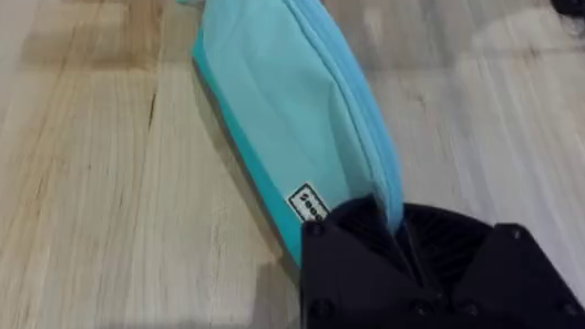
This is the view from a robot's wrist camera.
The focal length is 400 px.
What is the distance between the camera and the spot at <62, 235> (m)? approx. 0.239 meters
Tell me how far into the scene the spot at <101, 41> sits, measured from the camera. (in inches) approx. 11.9 inches
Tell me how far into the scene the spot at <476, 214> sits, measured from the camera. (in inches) approx. 11.5 inches
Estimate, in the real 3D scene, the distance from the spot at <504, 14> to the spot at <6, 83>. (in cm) approx. 42.9 centimeters
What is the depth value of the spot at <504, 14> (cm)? approx. 39.5 centimeters
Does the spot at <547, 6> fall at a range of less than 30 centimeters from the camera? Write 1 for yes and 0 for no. 0
